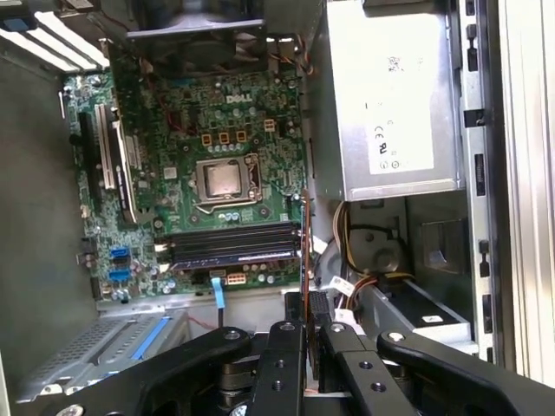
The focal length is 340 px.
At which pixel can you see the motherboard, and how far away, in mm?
(233, 120), 362 mm

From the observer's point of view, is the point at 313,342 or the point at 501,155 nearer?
the point at 313,342

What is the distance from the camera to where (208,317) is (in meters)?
0.395

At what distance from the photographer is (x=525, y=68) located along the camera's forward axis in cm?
20.1

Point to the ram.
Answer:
(305,251)

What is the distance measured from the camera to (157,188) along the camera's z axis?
1.157 ft

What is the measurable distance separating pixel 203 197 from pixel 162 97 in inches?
4.47

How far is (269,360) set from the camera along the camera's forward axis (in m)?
0.092

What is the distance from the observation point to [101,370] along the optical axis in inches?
10.20

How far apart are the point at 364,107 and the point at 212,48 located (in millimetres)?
122

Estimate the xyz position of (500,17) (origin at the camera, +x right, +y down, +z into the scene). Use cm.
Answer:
(13.3, -11.6, 20.3)

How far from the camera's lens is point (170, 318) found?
361 millimetres

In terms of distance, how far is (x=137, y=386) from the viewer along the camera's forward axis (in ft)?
0.268

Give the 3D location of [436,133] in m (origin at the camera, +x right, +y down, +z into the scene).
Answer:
(0.105, -0.052, 0.225)

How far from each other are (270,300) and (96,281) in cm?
19.2

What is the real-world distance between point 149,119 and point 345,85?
22.3 centimetres

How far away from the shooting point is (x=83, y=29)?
0.267 m

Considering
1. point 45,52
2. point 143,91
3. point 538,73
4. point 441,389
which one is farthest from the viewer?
point 143,91

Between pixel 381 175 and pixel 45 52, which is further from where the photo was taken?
pixel 45 52
